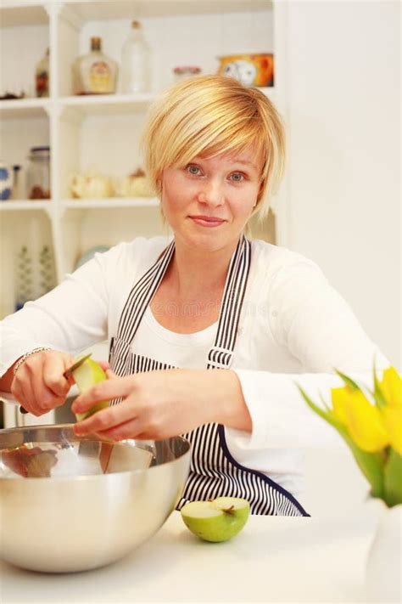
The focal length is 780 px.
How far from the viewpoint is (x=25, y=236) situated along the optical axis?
3342 millimetres

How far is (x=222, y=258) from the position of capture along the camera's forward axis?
153 centimetres

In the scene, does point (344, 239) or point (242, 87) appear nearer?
point (242, 87)

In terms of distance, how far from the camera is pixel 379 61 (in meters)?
2.73

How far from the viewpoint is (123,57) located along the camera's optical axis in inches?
121

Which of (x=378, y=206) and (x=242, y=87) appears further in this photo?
(x=378, y=206)

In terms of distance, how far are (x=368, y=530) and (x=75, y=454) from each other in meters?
0.41

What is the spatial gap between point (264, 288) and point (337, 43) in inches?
64.2

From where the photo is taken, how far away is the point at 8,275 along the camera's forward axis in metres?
3.30

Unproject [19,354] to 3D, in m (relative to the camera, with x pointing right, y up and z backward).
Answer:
(-0.34, -0.10, -1.47)

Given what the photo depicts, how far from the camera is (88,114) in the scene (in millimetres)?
3230

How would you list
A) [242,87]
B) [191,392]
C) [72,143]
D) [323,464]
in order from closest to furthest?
[191,392] < [242,87] < [323,464] < [72,143]

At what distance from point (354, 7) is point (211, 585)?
2.38 meters

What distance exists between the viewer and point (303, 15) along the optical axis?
2771 mm

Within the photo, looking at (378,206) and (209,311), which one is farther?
(378,206)

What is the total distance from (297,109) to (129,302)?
148 centimetres

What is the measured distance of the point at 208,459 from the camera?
4.38ft

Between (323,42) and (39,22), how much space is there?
4.05ft

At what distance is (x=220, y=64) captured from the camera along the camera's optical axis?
3.00 metres

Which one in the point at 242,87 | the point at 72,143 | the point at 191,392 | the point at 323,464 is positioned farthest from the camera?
the point at 72,143

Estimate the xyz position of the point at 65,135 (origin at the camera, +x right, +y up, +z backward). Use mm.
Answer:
(-538, 661, -3098)

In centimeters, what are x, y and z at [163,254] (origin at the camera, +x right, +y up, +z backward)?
(-8, 10, -166)

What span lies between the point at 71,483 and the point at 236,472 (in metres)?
0.55
